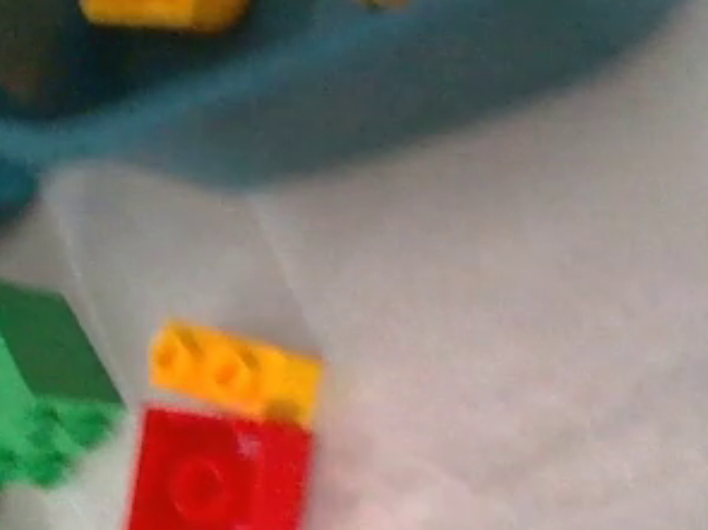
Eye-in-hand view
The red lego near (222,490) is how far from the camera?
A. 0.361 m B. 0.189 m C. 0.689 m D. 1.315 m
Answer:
B
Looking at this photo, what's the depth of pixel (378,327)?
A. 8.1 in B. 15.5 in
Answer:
A
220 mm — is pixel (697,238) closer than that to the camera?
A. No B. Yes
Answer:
B
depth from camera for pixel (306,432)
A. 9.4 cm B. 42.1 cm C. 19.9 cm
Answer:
C
